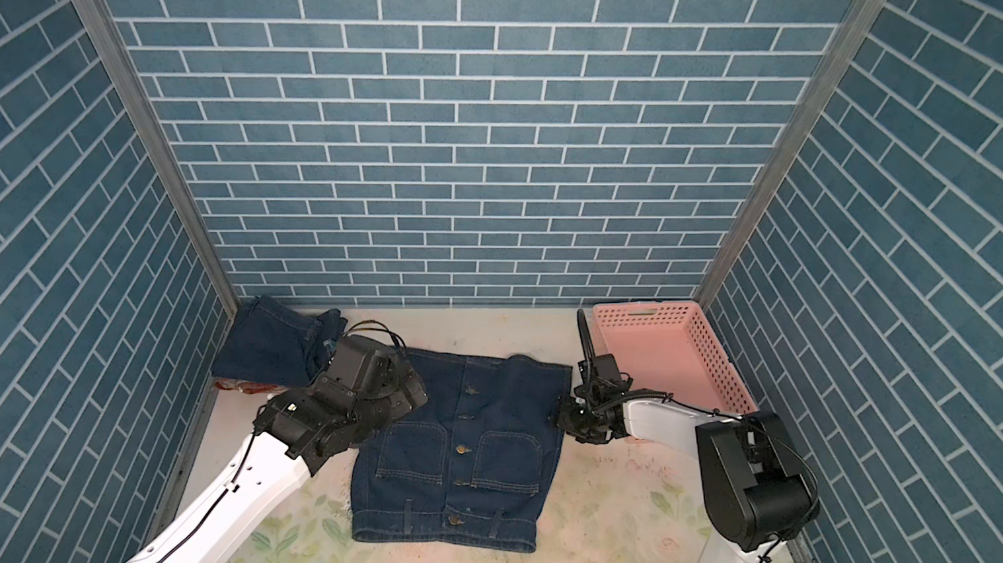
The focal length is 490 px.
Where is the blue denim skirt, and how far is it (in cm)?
(269, 342), 106.0 cm
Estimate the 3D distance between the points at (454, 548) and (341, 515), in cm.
21.7
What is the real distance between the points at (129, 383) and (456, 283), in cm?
72.7
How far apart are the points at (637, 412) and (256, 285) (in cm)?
96.0
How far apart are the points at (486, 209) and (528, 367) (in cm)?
36.2
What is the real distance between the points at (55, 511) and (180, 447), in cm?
34.3
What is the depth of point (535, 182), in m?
1.013
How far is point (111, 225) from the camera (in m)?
0.822
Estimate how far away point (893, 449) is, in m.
0.724
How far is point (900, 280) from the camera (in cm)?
71.9
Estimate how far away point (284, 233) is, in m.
1.110
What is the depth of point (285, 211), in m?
1.066
